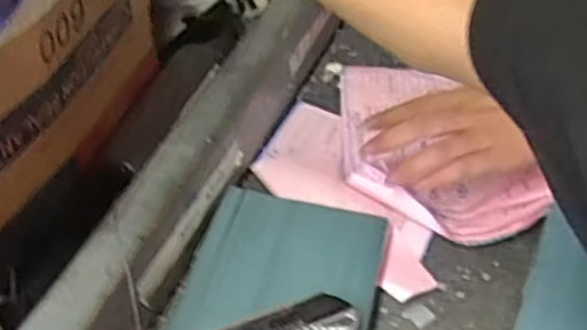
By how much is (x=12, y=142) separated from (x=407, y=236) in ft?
0.976

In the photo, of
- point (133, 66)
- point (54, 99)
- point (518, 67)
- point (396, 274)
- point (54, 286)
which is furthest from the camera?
point (133, 66)

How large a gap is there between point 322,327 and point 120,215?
0.153 meters

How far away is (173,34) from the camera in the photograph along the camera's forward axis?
2.257 ft

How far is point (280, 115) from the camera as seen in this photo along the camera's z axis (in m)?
0.672

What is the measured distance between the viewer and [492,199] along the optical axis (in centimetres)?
56.1

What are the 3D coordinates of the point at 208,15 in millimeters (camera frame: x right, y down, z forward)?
(-81, -143, 691)

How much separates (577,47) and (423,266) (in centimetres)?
29.3

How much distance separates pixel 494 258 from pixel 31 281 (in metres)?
0.344

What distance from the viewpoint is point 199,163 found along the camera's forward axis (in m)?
0.525

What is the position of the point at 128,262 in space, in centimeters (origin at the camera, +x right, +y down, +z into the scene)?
(-10.7, 6.3, 46.4)

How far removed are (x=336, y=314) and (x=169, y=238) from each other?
0.420 feet

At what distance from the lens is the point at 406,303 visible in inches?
20.85

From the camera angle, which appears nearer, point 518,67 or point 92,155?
point 518,67

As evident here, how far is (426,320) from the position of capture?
0.521 meters

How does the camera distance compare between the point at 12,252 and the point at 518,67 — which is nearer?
the point at 518,67

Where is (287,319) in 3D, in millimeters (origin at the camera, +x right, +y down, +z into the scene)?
(-4, 100, 466)

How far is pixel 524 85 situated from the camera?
29.2 cm

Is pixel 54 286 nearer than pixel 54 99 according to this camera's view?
Yes

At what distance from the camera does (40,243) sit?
0.532m

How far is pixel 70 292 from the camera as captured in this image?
0.445m

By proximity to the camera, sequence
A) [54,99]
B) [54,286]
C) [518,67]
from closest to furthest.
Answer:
[518,67]
[54,286]
[54,99]

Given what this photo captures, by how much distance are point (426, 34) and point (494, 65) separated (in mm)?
36
